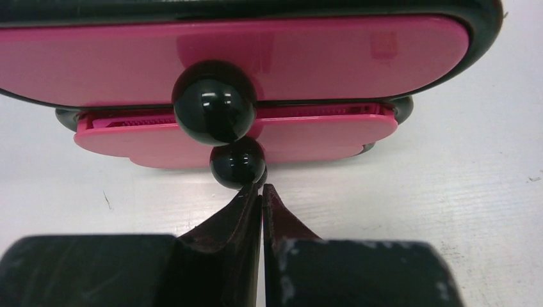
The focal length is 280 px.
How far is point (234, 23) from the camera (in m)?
0.080
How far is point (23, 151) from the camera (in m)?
0.260
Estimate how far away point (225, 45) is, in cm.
8.8
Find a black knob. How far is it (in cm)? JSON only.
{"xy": [236, 160], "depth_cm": 14.9}
